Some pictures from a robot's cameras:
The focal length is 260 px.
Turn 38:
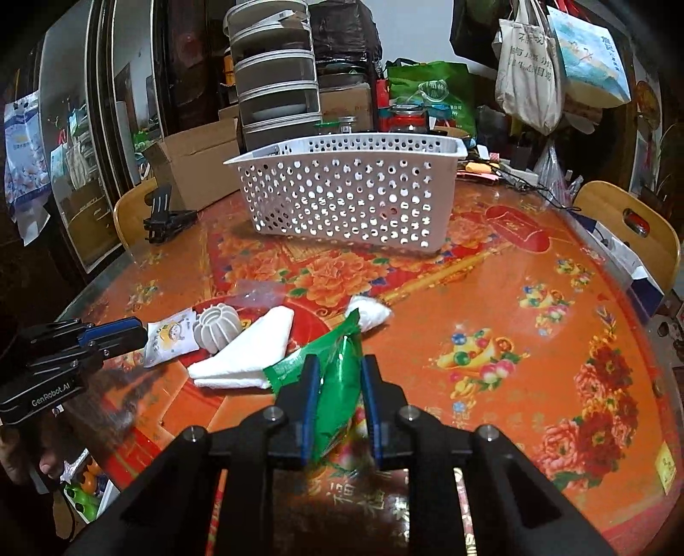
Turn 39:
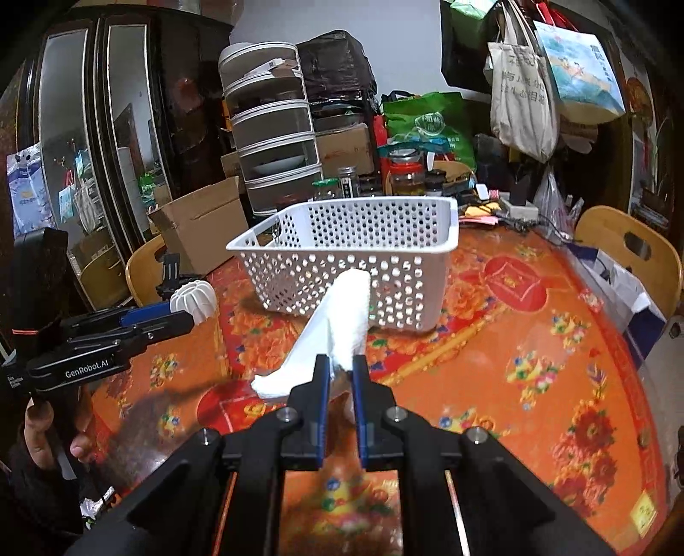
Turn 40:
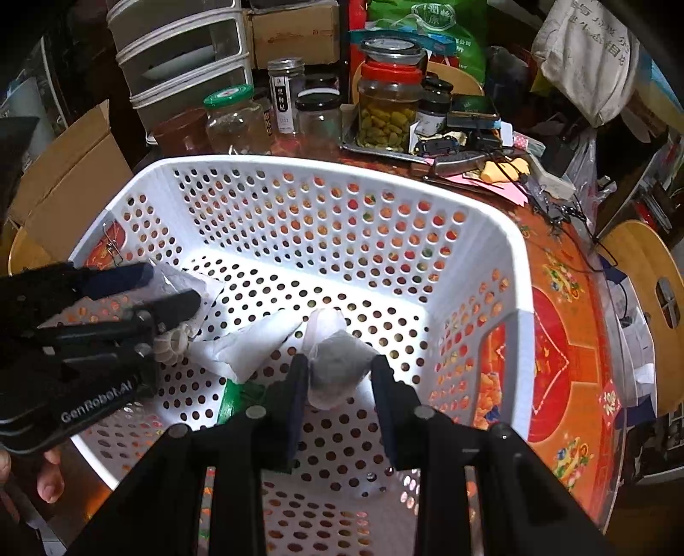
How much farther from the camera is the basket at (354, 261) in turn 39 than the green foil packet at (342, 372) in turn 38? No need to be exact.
16 centimetres
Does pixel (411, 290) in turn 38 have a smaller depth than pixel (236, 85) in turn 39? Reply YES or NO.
YES
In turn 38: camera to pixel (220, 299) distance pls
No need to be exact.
27 centimetres
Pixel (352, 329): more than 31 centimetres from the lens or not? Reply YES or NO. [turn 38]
NO
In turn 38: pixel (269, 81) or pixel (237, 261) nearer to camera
pixel (237, 261)
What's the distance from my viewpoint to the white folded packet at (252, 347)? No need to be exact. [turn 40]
19 centimetres
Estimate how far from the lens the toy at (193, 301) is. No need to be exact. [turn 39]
19 centimetres
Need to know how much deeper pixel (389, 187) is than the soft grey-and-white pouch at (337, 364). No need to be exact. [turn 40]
3 centimetres
